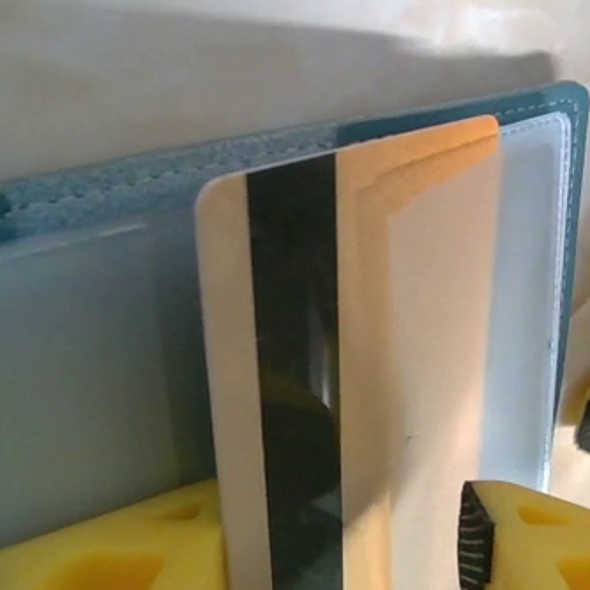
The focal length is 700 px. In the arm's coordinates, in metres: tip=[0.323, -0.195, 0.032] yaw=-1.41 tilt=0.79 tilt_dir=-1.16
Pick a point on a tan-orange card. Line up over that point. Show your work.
Tan-orange card: at (412, 341)
Where the gripper would land: (361, 512)
Error right in the picture ≈ 0.012 m
Error up in the picture ≈ 0.021 m
Picture right, in the arm's axes = (cos(yaw), sin(yaw)) = (cos(-1.41), sin(-1.41)) = (0.160, -0.987)
Picture up, in the arm's axes = (-sin(yaw), cos(yaw)) = (0.987, 0.160)
Move = error right · picture right + error up · picture up = 0.012 · (0.160, -0.987) + 0.021 · (0.987, 0.160) = (0.023, -0.008) m
Goal = tip + move = (0.323, -0.195) + (0.023, -0.008) = (0.346, -0.203) m
Length of the move = √(0.023² + (-0.008)²) = 0.024 m
Already lined up (within 0.02 m)? 0.024 ≥ 0.02, so no
